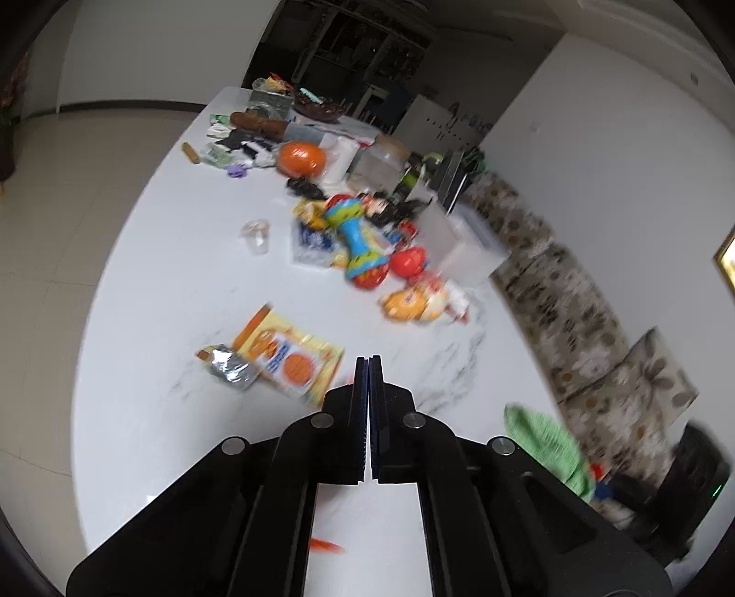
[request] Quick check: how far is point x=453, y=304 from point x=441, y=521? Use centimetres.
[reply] They're about 48.0 centimeters apart.
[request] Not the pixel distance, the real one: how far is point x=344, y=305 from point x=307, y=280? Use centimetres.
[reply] Roughly 6.5 centimeters in a straight line.
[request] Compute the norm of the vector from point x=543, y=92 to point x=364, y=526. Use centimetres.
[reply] 273.9 centimeters
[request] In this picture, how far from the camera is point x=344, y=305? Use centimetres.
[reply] Somewhere near 40.9 centimeters.
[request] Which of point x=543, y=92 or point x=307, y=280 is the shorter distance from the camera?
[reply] Point x=307, y=280 is nearer the lens.
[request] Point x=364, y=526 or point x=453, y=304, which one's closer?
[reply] I'd say point x=364, y=526.
